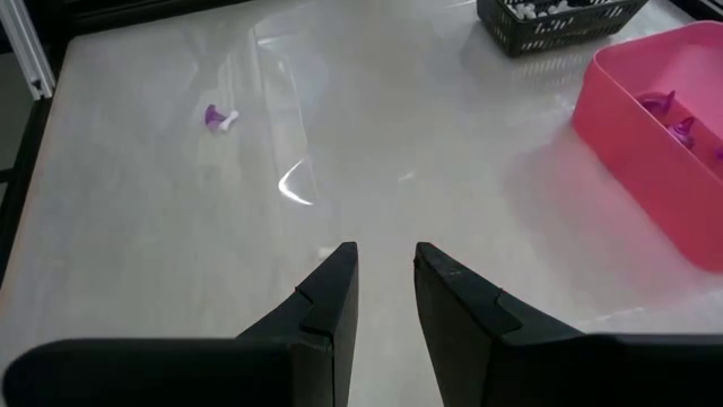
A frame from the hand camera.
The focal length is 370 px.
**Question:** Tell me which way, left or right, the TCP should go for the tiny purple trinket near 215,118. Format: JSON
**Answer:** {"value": "left"}

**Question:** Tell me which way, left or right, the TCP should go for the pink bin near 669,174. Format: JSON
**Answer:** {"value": "right"}

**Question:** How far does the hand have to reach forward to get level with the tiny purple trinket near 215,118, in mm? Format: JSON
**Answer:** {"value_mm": 281}

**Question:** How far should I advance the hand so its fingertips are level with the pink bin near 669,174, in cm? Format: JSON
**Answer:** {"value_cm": 14.9}

